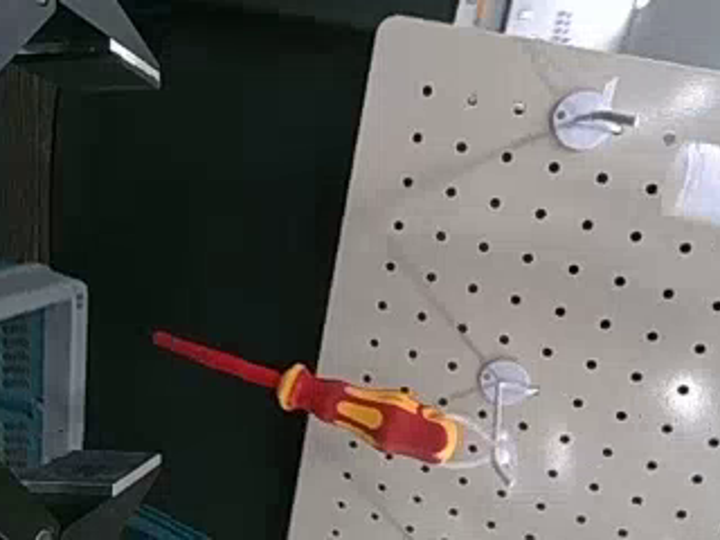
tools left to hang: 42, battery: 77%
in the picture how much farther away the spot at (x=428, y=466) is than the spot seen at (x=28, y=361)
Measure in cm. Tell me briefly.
6.1 cm farther.
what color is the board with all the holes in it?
The board is a light beige-grey.
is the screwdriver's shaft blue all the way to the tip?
No, the screwdriver's shaft is red.
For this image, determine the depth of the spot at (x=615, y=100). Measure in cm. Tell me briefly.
I'd say 27.5 cm.
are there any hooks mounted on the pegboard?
Yes, there are metal hooks mounted on the pegboard.
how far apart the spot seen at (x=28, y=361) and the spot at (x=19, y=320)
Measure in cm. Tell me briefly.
roughly 2.5 cm
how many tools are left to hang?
42 tools
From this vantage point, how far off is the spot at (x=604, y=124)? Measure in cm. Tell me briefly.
27.6 cm.
